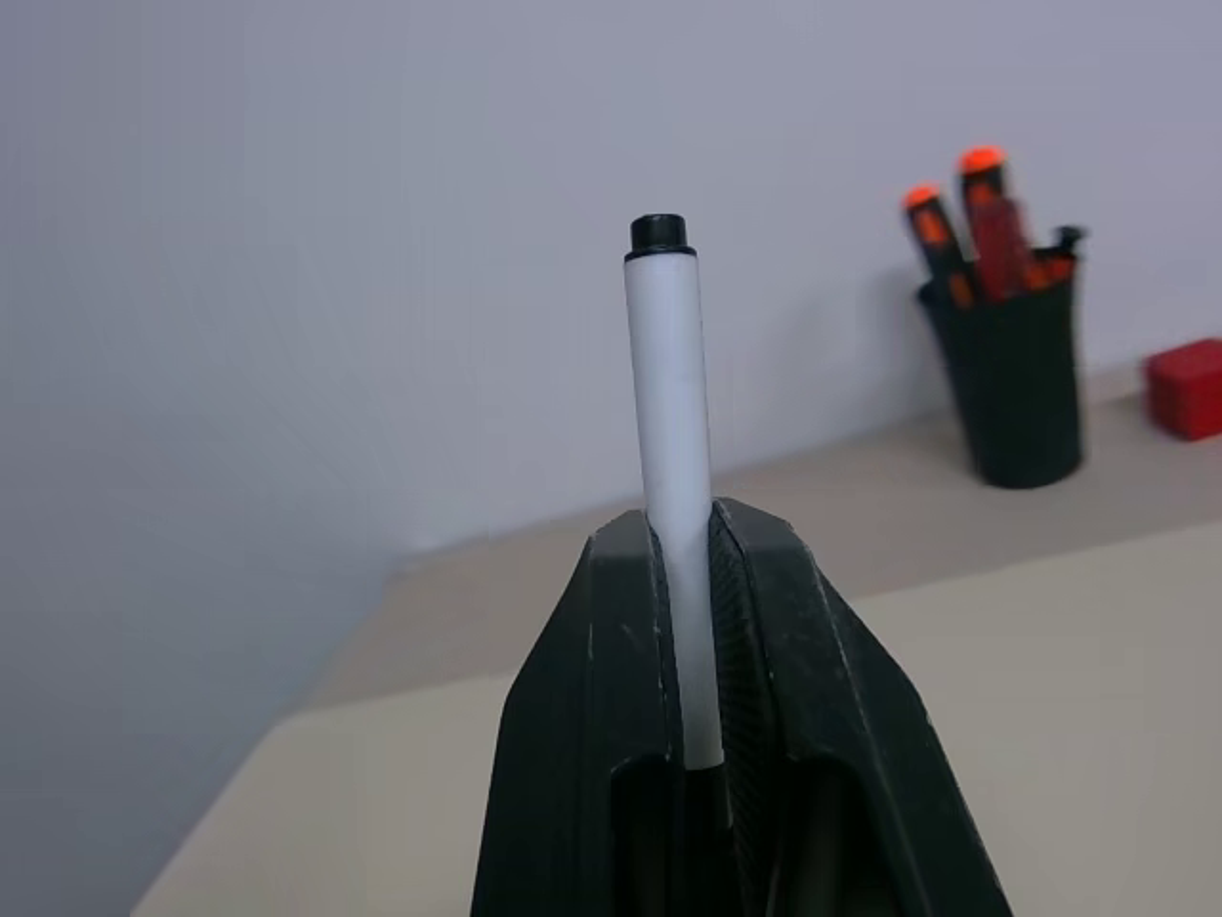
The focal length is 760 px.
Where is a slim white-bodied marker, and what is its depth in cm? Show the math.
Location: (669, 440)
Edge pixels: (660, 249), (694, 769)
Span in the image = √((694 - 660)² + (769 - 249)²) = 521 px
True span ≈ 6.5 cm
Depth = focal length × true span / span in the image = 760 × 6.5 / 521 = 9.5 cm
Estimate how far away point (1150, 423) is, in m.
0.45
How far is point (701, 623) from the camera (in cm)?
9.3
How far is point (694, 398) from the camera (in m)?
0.10
